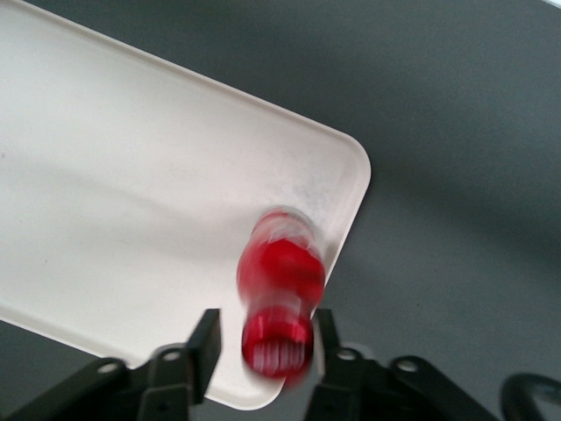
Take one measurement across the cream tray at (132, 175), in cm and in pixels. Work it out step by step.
True size ≈ 27.4 cm
Edge pixels: (79, 348), (192, 71)
Size in pixels = √((192 - 79)² + (348 - 71)²) = 299 px
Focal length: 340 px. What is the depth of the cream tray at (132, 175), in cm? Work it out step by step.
Distance from the camera = focal length × true size / size in pixels = 340 × 27.4 / 299 = 31.2 cm
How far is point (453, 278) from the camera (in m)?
0.31
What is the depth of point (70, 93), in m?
0.29
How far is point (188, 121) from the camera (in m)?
0.30
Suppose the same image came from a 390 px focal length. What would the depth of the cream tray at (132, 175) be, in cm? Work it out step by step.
Distance from the camera = focal length × true size / size in pixels = 390 × 27.4 / 299 = 35.7 cm
